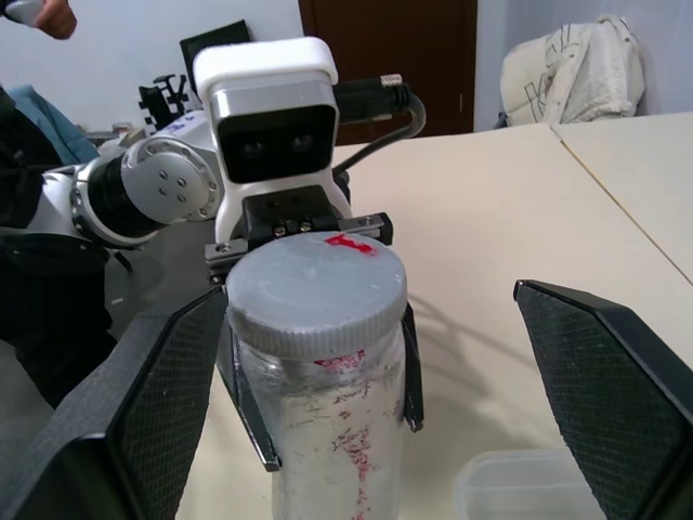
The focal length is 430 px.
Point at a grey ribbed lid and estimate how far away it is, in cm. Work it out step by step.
Position in the image: (314, 297)
Opposite edges: (230, 302), (406, 290)
Size in the image = √((406 - 230)² + (302 - 290)²) = 176 px
Physical size ≈ 4.3 cm
Depth = focal length × physical size / size in the image = 430 × 4.3 / 176 = 10.5 cm
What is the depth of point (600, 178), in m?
0.462
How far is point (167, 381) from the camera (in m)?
0.069
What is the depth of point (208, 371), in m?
0.087
